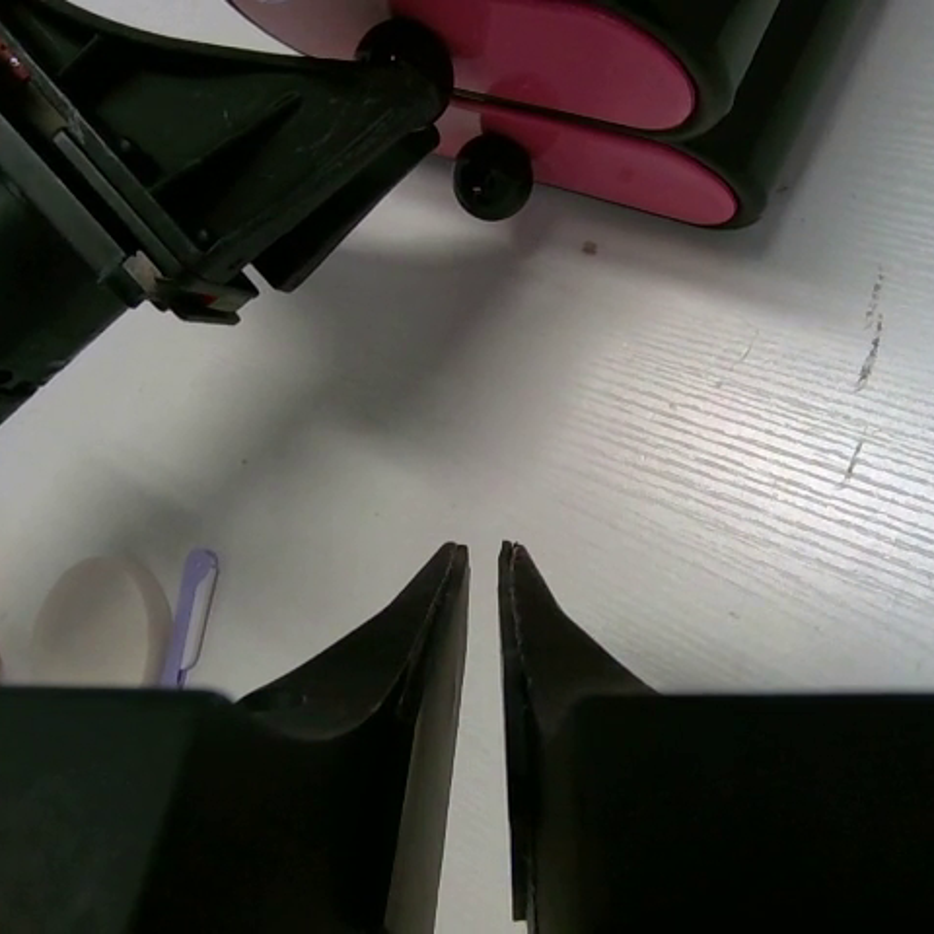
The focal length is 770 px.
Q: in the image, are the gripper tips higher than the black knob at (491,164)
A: no
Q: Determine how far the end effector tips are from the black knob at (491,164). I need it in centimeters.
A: 17.5 cm
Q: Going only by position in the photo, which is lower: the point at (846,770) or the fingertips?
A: the point at (846,770)
